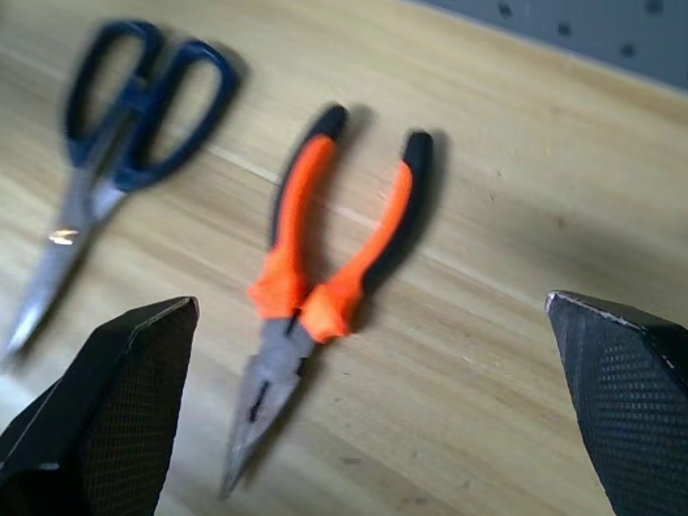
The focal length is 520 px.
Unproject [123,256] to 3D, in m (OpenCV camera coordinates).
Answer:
(-0.103, -0.001, 0.236)

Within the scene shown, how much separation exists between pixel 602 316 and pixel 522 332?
0.390 ft

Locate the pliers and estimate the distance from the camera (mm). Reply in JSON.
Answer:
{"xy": [332, 306], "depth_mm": 201}

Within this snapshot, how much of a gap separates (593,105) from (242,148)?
150 mm

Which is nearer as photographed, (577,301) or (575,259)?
(577,301)

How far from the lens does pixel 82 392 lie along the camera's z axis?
6.3 cm

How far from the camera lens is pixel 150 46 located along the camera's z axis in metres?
0.250

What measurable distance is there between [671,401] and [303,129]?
19.1 centimetres

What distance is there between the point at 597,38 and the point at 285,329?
0.165 metres

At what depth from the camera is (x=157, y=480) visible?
78mm

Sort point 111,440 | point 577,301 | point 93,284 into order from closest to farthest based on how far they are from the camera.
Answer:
point 111,440 < point 577,301 < point 93,284

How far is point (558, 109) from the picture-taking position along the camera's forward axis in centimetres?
21.4

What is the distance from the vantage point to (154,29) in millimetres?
253

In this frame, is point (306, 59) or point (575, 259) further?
point (306, 59)

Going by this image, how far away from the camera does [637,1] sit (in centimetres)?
17.8

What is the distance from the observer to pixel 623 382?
0.078 meters

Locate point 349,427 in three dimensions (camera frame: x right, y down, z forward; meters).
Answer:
(0.002, 0.068, 0.204)

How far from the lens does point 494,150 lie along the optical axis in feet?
0.706
